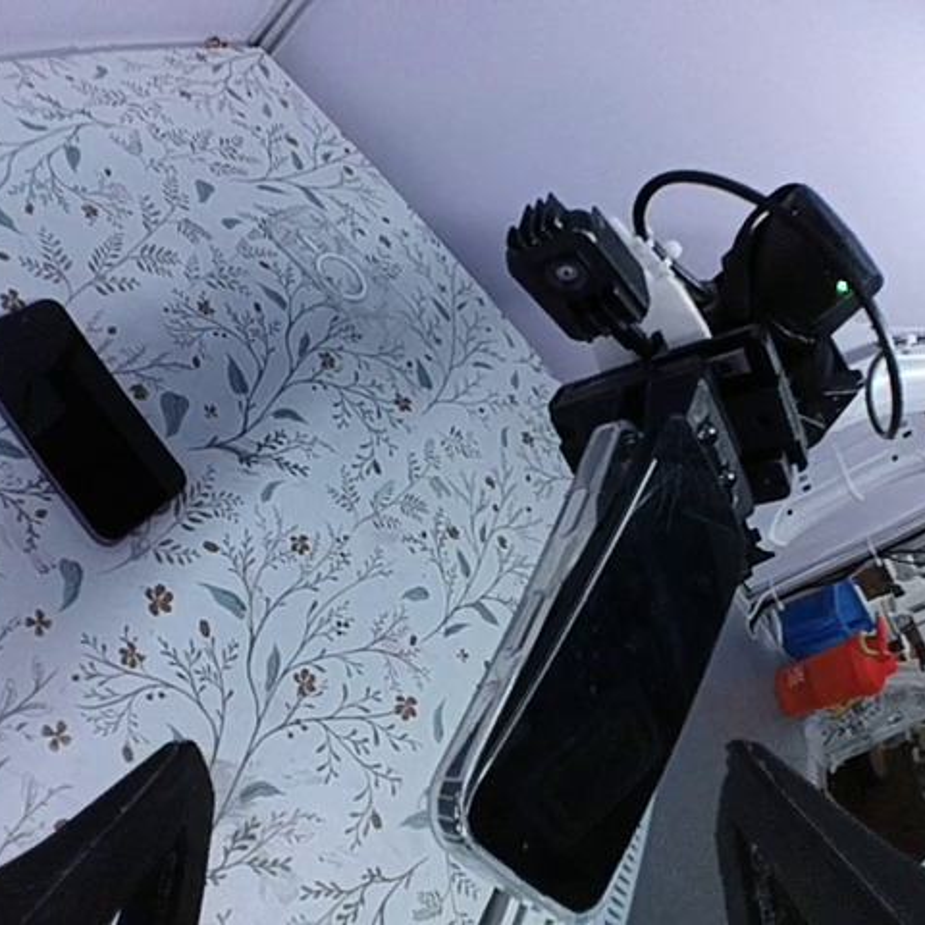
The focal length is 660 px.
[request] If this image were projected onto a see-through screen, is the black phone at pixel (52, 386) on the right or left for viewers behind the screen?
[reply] Right
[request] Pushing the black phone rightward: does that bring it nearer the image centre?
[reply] Yes
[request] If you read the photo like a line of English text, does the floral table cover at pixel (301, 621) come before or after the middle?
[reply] Before
